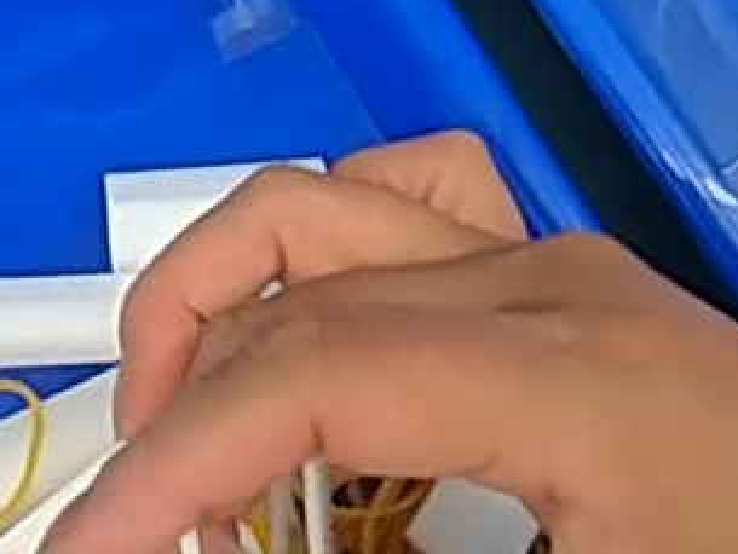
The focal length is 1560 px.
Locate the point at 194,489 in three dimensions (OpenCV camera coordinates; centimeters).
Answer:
(-2.1, 2.6, 19.1)

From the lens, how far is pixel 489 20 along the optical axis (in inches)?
12.51

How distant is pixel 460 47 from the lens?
1.041ft

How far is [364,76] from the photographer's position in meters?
0.329

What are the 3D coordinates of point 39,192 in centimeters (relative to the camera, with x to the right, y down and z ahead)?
(-7.0, -1.8, 32.7)

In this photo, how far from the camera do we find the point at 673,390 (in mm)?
195

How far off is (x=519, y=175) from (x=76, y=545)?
14.9cm

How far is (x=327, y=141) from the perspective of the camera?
33.1cm

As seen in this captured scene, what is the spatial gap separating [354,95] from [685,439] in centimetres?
15.3

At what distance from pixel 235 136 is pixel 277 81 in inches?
0.58

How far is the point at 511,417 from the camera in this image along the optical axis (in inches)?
7.61

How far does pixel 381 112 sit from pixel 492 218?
0.079 metres

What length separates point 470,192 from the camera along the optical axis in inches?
10.02

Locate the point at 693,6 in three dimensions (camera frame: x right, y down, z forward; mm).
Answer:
(66, -57, 343)

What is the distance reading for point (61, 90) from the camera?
0.334 meters

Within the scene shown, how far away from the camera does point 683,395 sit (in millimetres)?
196
